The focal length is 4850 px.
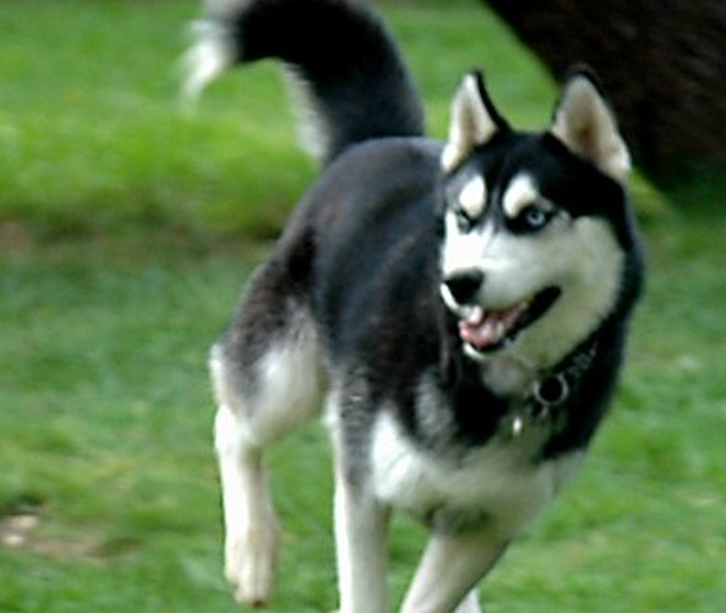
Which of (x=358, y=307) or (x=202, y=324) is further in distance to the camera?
(x=202, y=324)

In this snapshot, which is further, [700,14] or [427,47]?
[427,47]

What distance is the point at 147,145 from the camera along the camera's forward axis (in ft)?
78.1

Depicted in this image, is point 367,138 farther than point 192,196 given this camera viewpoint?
No

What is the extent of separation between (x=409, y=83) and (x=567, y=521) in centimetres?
170

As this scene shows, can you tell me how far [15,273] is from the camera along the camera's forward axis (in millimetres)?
18657

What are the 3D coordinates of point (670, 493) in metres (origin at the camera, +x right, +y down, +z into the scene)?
(0.85, 0.52, 13.46)

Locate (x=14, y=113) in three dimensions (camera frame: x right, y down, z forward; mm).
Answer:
(-1869, -1033, 26007)

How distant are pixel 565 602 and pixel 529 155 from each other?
100 inches

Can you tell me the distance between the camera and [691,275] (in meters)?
18.9

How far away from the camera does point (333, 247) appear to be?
33.9 ft

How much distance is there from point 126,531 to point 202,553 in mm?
445

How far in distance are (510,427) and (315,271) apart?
1.59 meters

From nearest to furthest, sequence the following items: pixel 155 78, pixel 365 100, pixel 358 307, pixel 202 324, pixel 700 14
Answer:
pixel 358 307 < pixel 365 100 < pixel 202 324 < pixel 700 14 < pixel 155 78

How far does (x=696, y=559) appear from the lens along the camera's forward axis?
12187 mm

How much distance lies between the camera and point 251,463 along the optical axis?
36.0ft

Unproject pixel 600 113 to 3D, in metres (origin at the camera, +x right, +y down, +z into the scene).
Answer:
(0.44, -0.36, 9.00)

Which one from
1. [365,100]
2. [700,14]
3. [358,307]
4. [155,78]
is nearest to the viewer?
[358,307]

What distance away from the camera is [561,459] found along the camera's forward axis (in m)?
9.21

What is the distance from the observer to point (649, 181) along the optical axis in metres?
21.2

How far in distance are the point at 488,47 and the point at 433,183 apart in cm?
2385

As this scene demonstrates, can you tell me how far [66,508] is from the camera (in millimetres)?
12689

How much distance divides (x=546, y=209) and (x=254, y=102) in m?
19.1
